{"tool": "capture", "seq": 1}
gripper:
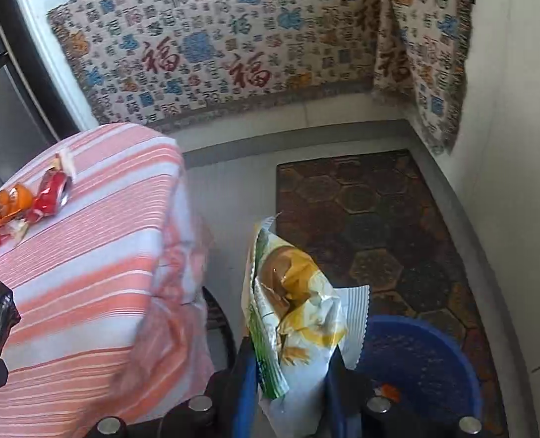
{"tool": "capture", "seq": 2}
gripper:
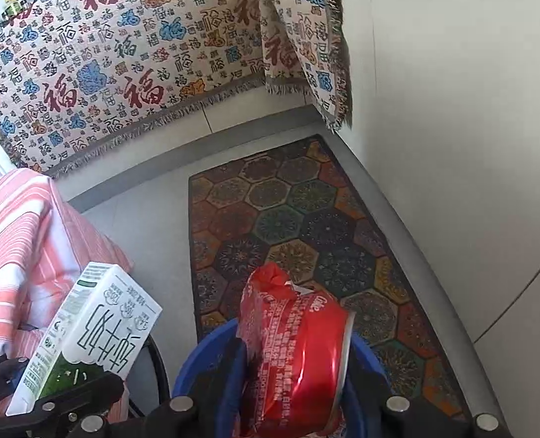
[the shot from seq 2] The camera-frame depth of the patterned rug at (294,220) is 28.5 inches.
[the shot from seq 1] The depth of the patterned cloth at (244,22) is 26.0 inches.
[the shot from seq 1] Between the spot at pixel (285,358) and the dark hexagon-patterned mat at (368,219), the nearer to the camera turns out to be the spot at pixel (285,358).
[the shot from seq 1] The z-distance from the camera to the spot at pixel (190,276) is 15.6 inches.
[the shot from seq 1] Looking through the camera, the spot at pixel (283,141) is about 38.1 inches away.
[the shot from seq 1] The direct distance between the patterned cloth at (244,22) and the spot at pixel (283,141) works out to 16.3 inches.
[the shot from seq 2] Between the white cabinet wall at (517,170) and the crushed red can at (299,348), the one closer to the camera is the crushed red can.
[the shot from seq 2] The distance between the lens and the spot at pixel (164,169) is 38.3 inches.
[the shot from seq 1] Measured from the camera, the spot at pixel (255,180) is 36.4 inches away.
